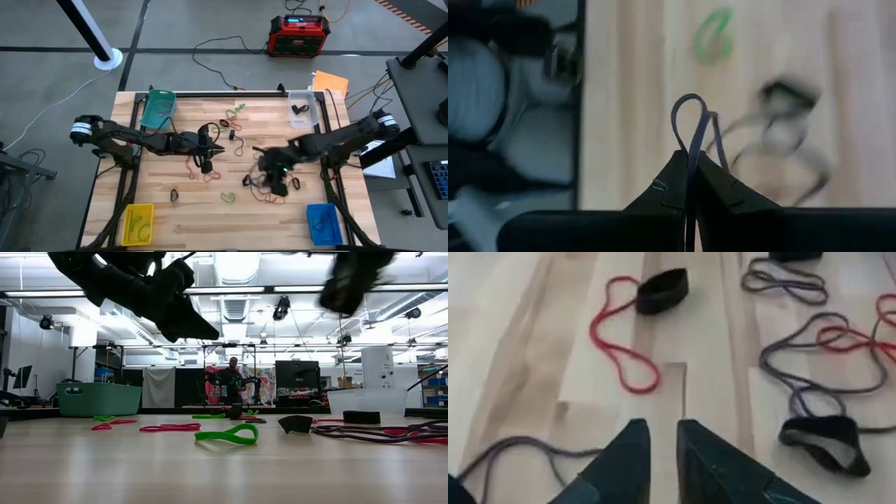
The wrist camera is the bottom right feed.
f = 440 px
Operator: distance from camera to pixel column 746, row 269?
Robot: 41.0 cm
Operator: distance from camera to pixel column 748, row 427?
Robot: 29.2 cm
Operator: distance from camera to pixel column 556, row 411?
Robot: 29.0 cm
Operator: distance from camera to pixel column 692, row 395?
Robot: 30.7 cm
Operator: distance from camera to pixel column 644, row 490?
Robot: 7.4 cm
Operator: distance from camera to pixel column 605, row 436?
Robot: 28.0 cm
